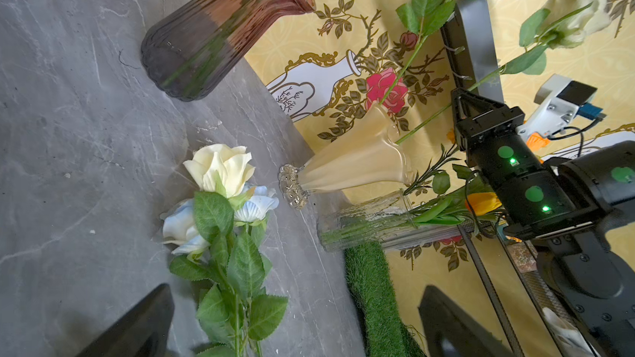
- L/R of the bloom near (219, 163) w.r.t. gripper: left
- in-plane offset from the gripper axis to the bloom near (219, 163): left by 8.0 cm, then down by 4.4 cm
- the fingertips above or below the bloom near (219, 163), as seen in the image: below
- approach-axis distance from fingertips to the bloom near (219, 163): 18.1 cm
